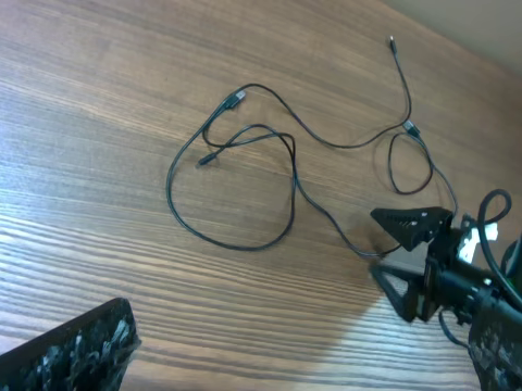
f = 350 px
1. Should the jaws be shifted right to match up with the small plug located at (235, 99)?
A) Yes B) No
B)
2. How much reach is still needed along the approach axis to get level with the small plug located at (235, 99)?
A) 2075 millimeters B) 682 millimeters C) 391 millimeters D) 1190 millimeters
C)
